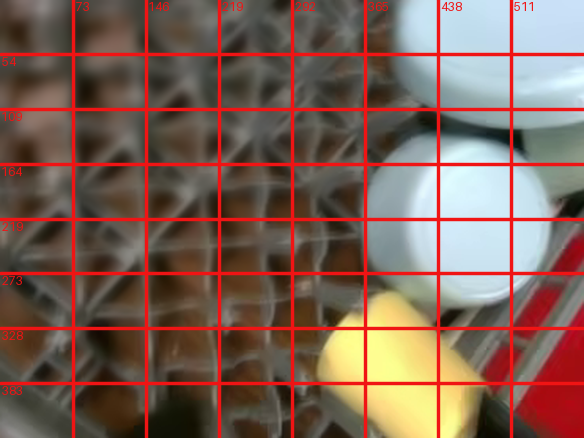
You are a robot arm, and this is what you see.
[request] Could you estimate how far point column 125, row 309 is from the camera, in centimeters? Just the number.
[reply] 32.4
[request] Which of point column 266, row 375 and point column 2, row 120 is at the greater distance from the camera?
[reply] point column 266, row 375
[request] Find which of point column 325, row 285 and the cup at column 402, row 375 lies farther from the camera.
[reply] point column 325, row 285
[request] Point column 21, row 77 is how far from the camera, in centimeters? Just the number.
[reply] 31.9
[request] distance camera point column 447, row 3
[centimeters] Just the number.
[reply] 31.0
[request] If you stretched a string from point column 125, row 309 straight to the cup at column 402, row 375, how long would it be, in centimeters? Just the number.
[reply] 17.3
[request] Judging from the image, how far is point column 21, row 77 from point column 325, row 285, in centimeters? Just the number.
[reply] 22.4
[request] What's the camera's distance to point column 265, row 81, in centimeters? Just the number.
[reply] 34.4
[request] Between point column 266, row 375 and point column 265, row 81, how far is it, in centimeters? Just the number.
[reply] 19.6
